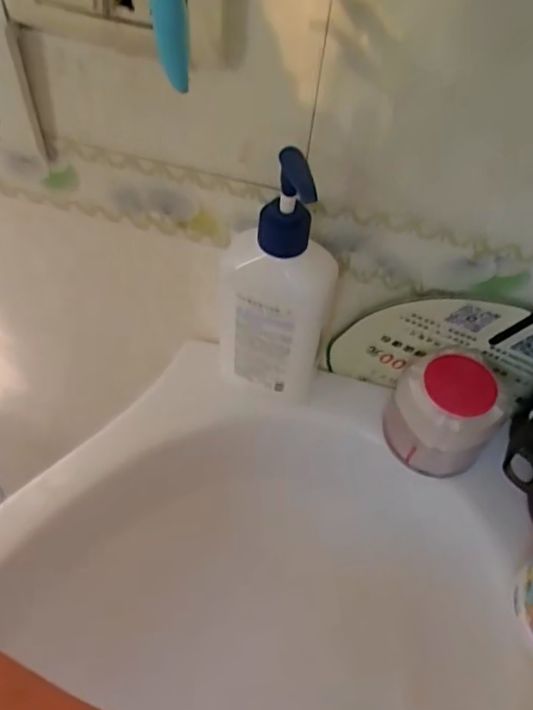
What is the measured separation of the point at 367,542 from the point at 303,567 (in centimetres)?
5.4

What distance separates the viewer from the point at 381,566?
0.47 metres

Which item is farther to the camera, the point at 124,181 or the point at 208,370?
the point at 208,370

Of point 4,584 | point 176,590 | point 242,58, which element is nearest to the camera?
point 242,58

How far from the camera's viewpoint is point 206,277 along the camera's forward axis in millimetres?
448

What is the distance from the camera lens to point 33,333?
552 millimetres

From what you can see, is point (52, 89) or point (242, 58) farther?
point (52, 89)

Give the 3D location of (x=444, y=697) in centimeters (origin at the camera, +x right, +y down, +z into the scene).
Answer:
(14.0, 26.9, 46.3)

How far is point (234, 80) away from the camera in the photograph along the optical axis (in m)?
0.30

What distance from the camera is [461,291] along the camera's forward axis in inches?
14.84

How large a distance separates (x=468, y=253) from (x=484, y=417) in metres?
0.11

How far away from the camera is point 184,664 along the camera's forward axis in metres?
0.46

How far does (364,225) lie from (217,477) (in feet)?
0.72

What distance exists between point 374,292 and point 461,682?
31.4 cm

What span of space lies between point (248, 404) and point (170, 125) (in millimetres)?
209

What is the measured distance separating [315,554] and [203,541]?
0.297 ft

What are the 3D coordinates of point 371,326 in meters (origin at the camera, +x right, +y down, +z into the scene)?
(0.076, -0.021, 0.421)

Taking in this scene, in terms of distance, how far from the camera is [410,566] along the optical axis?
0.47 meters

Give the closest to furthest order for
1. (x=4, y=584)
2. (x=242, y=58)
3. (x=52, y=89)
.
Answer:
1. (x=242, y=58)
2. (x=52, y=89)
3. (x=4, y=584)

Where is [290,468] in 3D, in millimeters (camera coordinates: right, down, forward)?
(19, 89, 461)

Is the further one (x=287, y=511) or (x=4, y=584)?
(x=287, y=511)

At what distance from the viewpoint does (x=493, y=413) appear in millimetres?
388

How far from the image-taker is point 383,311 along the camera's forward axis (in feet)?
1.32
